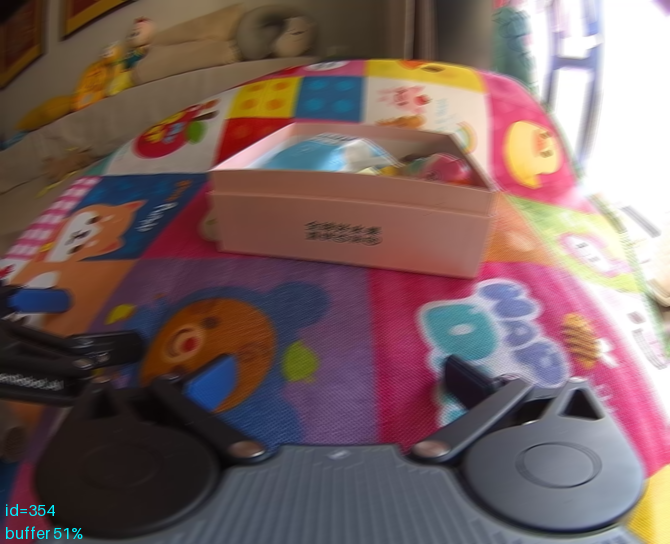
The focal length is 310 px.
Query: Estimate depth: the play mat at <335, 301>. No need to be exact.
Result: 20 cm.
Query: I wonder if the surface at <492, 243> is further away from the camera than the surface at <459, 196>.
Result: Yes.
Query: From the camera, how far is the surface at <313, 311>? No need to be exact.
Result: 19 cm.
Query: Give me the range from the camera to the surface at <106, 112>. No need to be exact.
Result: 94 cm.
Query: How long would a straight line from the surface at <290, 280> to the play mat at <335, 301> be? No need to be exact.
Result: 4 cm.
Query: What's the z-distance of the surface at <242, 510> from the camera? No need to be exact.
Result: 4 cm.
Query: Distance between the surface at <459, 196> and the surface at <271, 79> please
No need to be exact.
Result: 42 cm.
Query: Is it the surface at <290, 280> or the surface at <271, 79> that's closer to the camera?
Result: The surface at <290, 280>.
